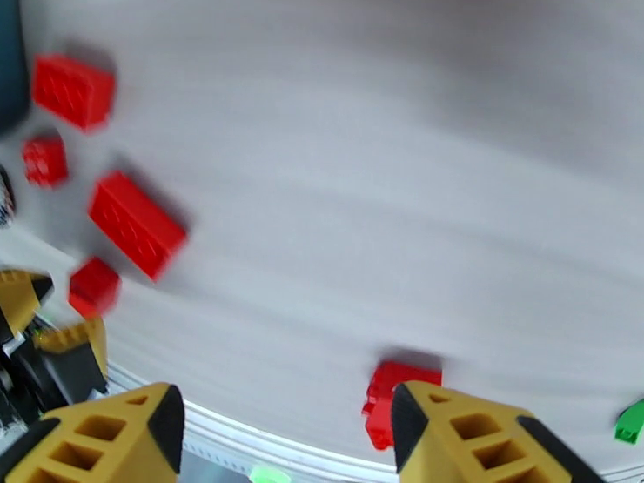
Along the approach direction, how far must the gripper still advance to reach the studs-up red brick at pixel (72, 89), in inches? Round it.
5 inches.
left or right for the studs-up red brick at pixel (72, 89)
Left.
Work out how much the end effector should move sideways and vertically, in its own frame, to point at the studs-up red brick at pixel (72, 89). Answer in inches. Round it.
5 inches to the left, 3 inches up.
